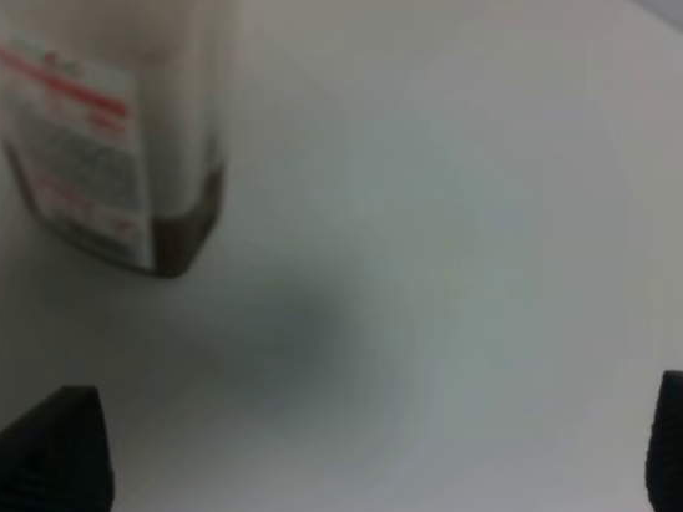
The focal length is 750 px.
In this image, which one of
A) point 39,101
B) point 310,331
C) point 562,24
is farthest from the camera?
point 562,24

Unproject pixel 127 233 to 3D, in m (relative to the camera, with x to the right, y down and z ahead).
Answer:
(-0.062, -0.006, 0.220)

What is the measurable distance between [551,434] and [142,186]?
0.160 m

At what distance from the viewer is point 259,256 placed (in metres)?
0.267

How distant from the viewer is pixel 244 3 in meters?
0.323

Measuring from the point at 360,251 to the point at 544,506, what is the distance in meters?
0.107

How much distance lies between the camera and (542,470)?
250 millimetres

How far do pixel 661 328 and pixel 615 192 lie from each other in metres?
0.062

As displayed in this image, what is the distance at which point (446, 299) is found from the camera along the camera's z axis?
0.899 ft

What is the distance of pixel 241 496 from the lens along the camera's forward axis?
8.92 inches

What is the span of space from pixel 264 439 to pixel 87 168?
0.100 meters

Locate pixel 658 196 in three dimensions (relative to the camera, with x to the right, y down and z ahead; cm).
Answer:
(13.6, -2.6, 32.0)

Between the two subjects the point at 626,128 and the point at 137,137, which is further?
the point at 626,128

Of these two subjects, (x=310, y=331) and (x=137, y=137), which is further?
(x=310, y=331)

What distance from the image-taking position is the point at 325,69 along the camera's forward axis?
31.5 cm

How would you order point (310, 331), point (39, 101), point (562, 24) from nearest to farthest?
point (39, 101)
point (310, 331)
point (562, 24)

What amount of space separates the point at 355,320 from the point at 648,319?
0.117 m

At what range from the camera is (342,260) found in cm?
27.3

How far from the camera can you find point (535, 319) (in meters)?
0.278

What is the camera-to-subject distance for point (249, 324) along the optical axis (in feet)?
0.832

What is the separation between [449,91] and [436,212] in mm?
63

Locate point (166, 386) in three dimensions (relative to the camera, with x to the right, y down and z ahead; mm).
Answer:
(-55, 41, 238)

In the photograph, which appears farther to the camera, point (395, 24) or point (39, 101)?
point (395, 24)
